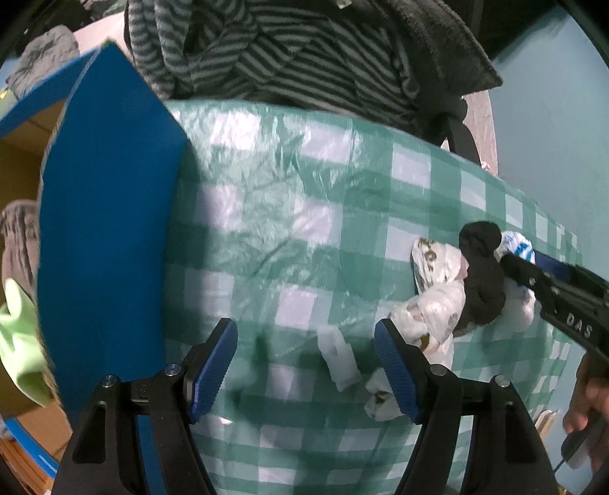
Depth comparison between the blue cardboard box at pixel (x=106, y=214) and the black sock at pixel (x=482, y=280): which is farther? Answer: black sock
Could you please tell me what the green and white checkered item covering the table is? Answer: It is a shiny checkered tablecloth.
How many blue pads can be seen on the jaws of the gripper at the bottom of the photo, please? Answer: Two blue pads
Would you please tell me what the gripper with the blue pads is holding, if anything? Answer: It doesn't appear to be holding anything, as its jaws are open.
